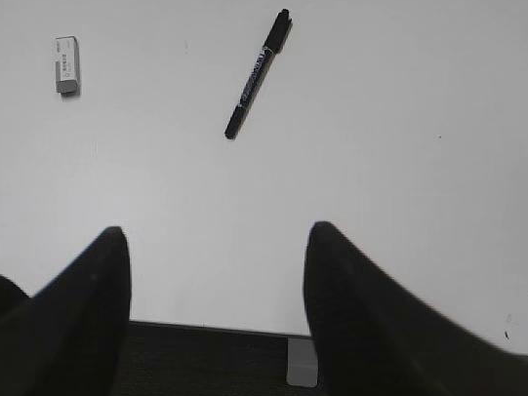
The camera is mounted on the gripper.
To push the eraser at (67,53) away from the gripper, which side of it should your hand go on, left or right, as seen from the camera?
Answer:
right
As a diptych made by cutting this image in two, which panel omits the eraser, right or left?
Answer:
right
